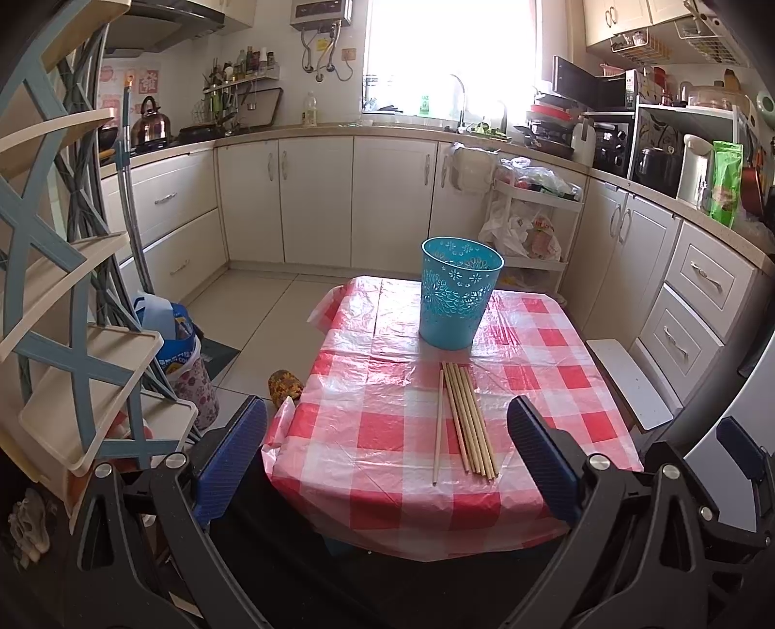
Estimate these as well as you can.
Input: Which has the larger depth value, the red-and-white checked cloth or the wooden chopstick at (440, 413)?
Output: wooden chopstick
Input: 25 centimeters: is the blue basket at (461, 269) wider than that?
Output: No.
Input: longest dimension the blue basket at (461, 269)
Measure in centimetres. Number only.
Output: 19.6
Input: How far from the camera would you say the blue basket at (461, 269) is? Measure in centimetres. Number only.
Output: 40.7
